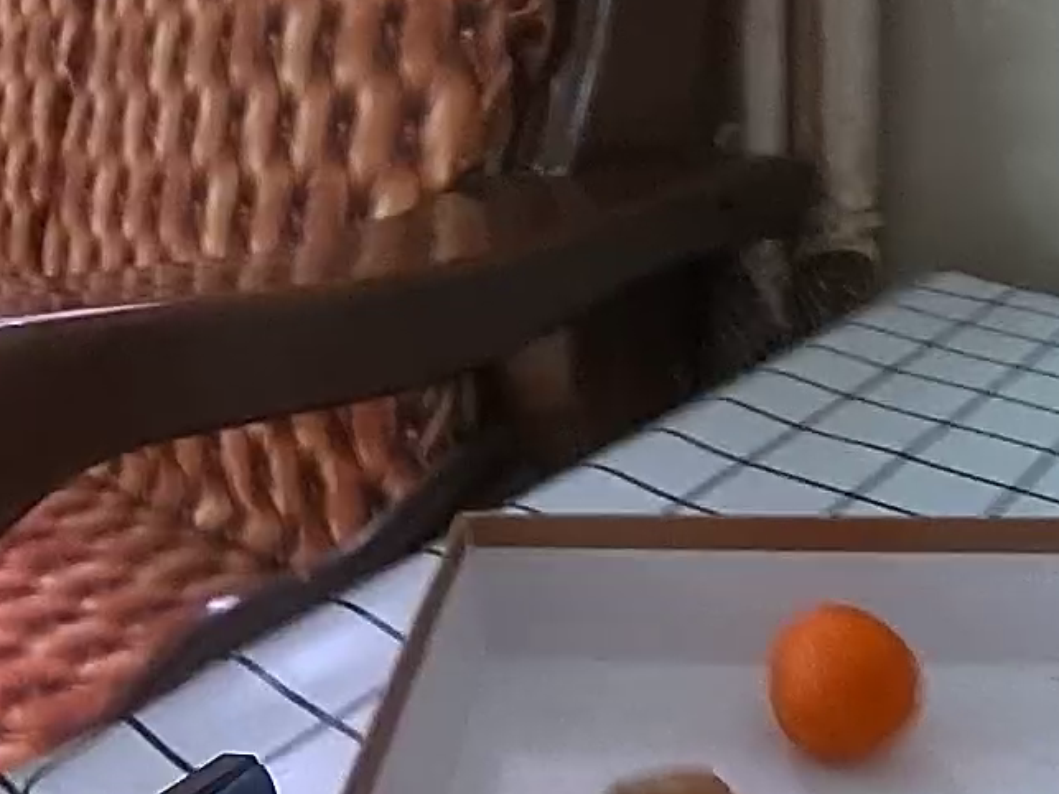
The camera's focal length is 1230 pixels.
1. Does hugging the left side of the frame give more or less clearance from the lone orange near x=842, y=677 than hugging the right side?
more
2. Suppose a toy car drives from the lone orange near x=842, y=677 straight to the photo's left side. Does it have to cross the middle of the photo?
yes
